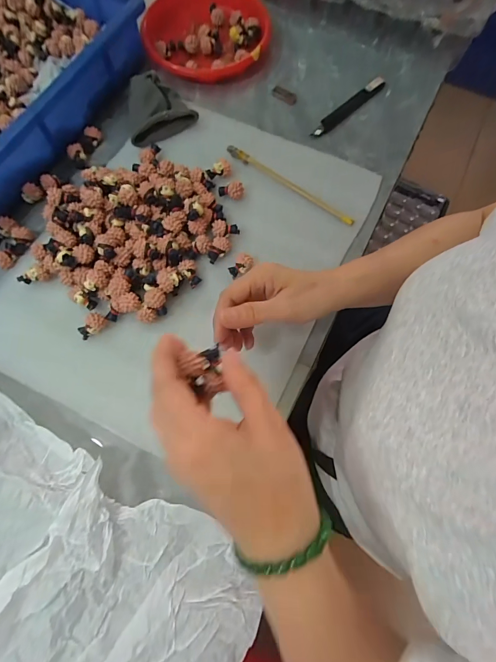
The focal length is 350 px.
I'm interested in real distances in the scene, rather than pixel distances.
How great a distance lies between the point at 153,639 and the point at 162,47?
666 mm

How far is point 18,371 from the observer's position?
364mm

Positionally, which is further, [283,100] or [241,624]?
[283,100]

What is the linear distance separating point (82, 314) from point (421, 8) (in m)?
0.596

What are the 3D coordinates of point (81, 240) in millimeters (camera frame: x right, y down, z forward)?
(-174, -95, 365)

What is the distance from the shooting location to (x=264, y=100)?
0.472m

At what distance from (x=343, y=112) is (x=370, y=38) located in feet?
0.498

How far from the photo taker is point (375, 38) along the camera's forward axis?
0.500m

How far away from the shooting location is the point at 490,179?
158.7 cm

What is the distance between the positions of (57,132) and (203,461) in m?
0.441

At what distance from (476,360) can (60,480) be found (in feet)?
1.088

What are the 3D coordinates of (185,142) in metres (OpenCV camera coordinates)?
(-0.082, -0.246, 0.450)

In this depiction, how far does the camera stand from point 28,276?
381 mm

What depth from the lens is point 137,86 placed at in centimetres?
43.4

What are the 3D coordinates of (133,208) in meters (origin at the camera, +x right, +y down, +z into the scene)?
(-0.130, -0.140, 0.395)

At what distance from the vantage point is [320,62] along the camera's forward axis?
501mm

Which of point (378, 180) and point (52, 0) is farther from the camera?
point (52, 0)

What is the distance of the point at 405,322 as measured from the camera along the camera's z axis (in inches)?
10.68

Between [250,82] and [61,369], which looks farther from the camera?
[250,82]

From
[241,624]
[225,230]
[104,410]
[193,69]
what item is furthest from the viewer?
[193,69]

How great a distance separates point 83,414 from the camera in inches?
13.93

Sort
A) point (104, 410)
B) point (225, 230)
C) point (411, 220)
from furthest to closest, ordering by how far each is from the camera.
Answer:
point (411, 220), point (225, 230), point (104, 410)

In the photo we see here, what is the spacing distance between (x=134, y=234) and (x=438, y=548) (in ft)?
1.207
